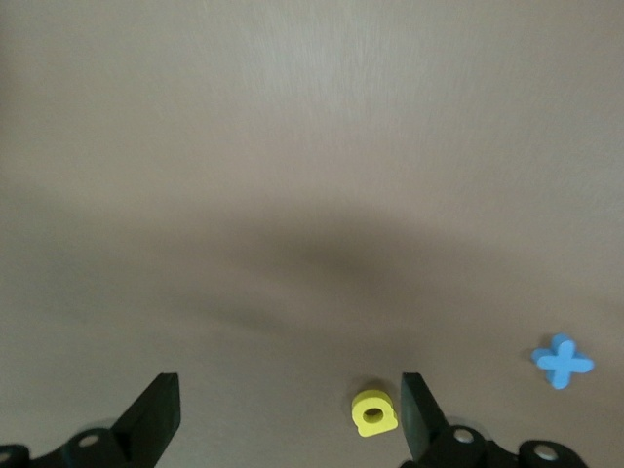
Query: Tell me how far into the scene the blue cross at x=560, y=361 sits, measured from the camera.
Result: The distance from the camera to the blue cross at x=560, y=361 is 201 millimeters.
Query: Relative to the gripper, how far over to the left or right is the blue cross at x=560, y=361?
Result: The side offset from the fingertips to the blue cross at x=560, y=361 works out to 142 millimeters to the right.
